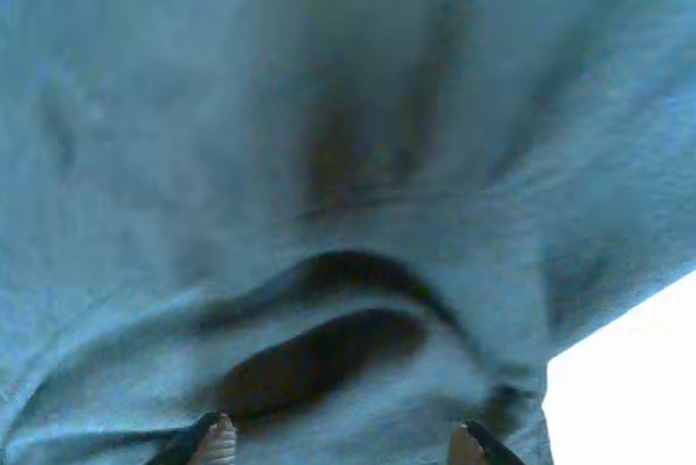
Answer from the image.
end effector approach distance the fabric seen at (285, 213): 0.047 m.
the fabric left-right relation to gripper: Left.
Wrist-cam up/down from the gripper axis toward the fabric: Up.
